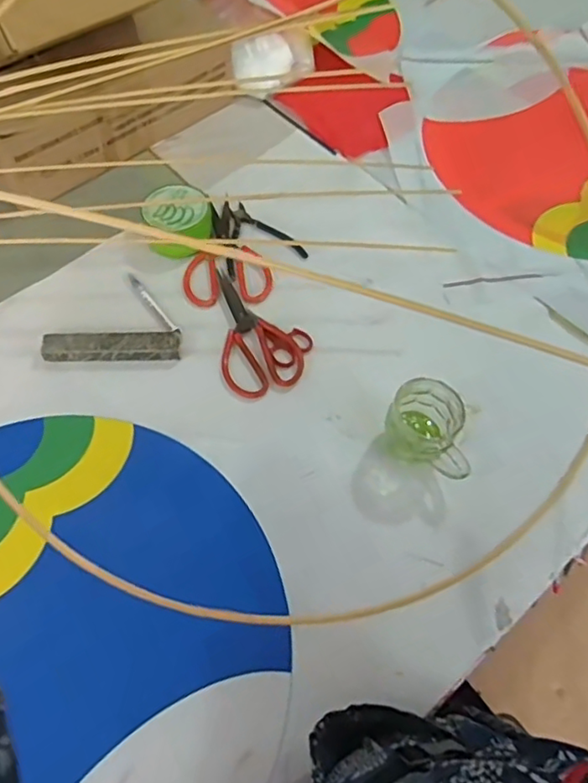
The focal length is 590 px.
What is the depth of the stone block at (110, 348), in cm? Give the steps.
Endpoints: (41, 347), (179, 346)
Physical size ≈ 18.4 cm
Size in pixels = sqrt((179 - 41)^2 + (347 - 346)^2) = 138 px
Distance = focal length * physical size / size in pixels = 590 * 18.4 / 138 = 78.7 cm
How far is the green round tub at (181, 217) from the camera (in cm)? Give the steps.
Endpoints: (176, 184), (176, 259)
Physical size ≈ 11.2 cm
Size in pixels = 259 - 184 = 75 px
Distance = focal length * physical size / size in pixels = 590 * 11.2 / 75 = 88.1 cm
